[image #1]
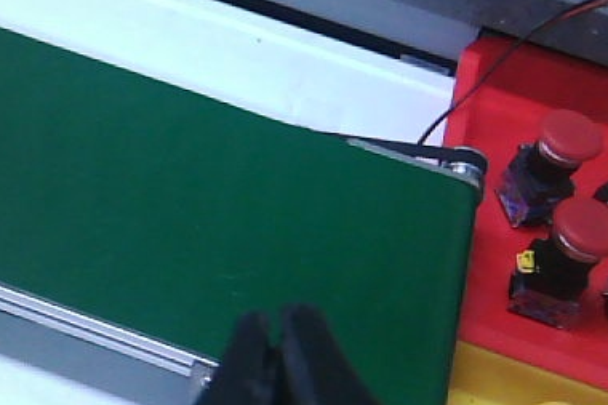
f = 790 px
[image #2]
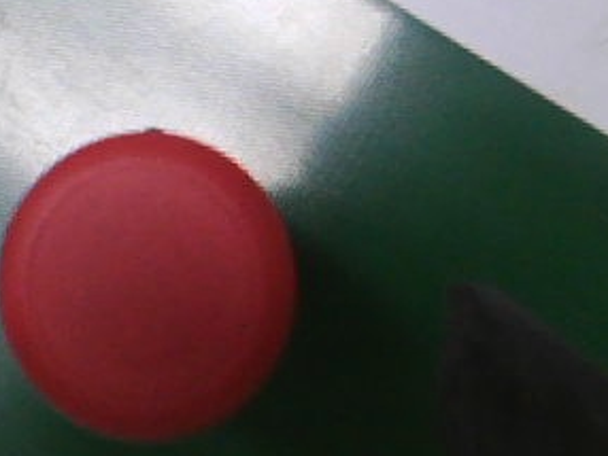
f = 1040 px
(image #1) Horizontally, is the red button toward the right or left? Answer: Right.
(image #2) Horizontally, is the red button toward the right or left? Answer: Left.
